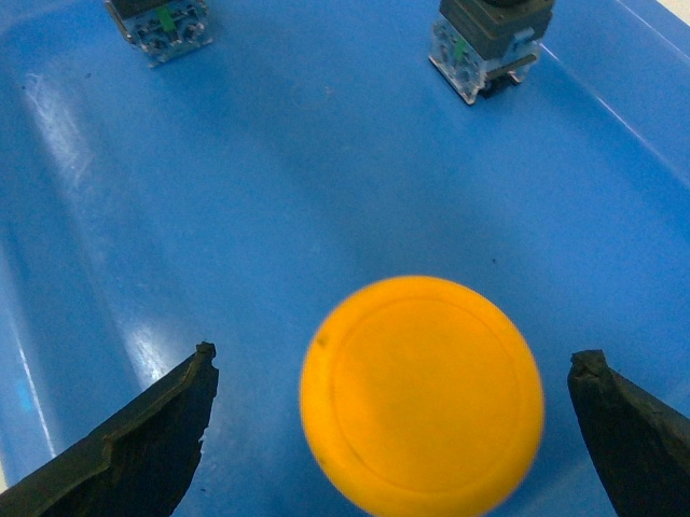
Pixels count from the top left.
point (599, 339) → the yellow round-capped push button @ (422, 393) length:
0.106 m
point (225, 107)/the yellow round-capped push button @ (422, 393) farther from lens:
point (225, 107)
nearer the camera, point (153, 449) or point (238, 196):
point (153, 449)
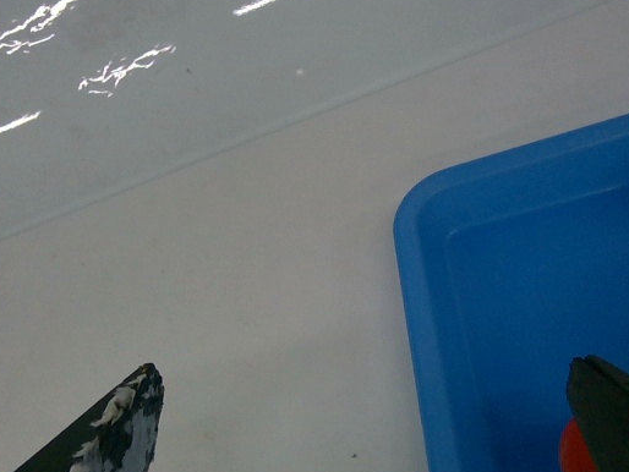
point (469, 296) → point (242, 340) length:
0.140 m
point (92, 300)/point (515, 409) farther from lens:
point (92, 300)
nearer the camera, point (469, 296) or point (242, 340):
point (469, 296)
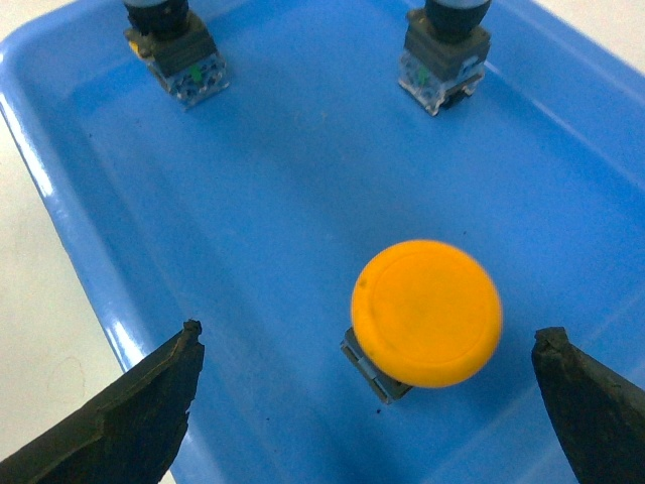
point (377, 103) → the yellow cap @ (425, 314) length:
0.158 m
point (377, 103)/the yellow cap @ (425, 314) farther from lens:
point (377, 103)
nearer the camera, point (89, 455) or point (194, 91):
point (89, 455)
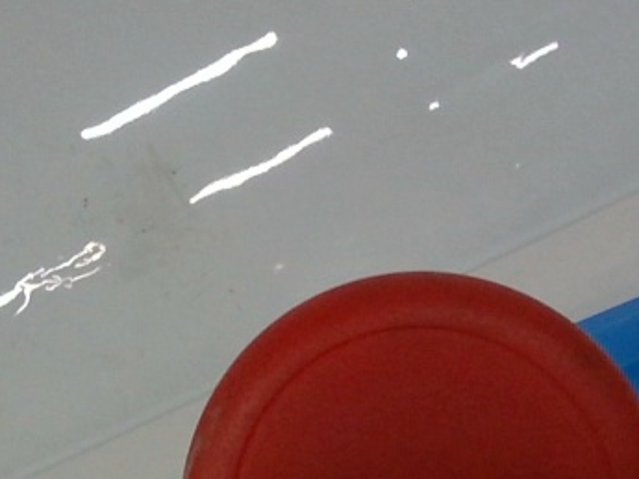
point (369, 442) → point (525, 108) length:
0.563 m
point (525, 108)/point (343, 343) farther from lens:
point (525, 108)
